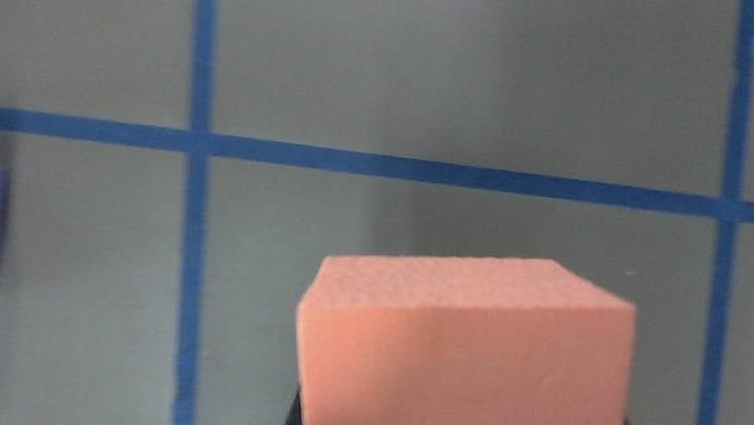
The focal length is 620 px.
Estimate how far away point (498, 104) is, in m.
0.282
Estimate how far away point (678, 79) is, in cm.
28.4
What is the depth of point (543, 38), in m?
0.281
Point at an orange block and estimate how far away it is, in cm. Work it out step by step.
Pixel: (466, 380)
Edges: (303, 411), (623, 411)
Size in the image = 623 - 303 = 320 px
True size ≈ 5.6 cm
Distance from the camera = focal length × true size / size in the image = 620 × 5.6 / 320 = 10.8 cm
